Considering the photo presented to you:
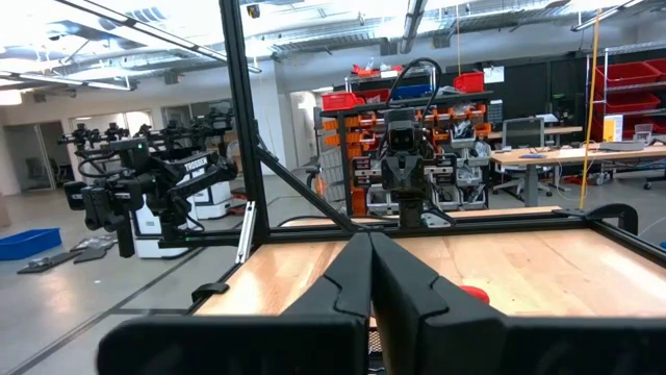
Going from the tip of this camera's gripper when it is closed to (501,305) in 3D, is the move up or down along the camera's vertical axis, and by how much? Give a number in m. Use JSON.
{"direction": "down", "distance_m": 0.142}

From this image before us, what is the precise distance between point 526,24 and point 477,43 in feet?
2.219

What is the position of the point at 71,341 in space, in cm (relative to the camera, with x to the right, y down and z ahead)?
(-161.7, 93.6, 205.6)

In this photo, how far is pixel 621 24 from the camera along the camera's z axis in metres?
4.375

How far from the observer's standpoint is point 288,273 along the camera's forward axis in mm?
621

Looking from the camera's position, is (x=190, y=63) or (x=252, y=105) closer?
(x=252, y=105)

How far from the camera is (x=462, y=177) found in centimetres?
219.2

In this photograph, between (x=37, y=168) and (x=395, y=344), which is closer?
(x=395, y=344)

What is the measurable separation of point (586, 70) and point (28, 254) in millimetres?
6597

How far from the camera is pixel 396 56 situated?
488.3cm

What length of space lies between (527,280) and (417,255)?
0.623 feet

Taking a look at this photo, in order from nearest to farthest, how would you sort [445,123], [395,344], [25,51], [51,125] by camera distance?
[395,344] → [445,123] → [25,51] → [51,125]

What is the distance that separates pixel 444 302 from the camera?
0.202ft

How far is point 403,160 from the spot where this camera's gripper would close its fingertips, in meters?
0.497

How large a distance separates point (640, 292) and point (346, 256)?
57.4 centimetres

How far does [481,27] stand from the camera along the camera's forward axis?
4547mm

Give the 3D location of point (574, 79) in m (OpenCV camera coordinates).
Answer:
(2.888, -1.308, 4.012)

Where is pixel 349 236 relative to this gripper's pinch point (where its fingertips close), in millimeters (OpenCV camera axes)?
(23, 91, 661)

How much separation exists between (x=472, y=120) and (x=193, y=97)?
4118mm

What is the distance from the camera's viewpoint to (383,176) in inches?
23.16

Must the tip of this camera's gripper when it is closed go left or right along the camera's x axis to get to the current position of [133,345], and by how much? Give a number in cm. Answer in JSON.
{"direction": "left", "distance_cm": 3.2}

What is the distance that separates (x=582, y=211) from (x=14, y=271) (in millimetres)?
4516

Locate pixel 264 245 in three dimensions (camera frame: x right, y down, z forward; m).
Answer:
(-0.162, 0.131, 0.787)

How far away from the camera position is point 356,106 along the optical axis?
2.556m

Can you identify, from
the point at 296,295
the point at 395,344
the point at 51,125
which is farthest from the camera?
the point at 51,125

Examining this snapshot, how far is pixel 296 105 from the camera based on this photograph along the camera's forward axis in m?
4.937
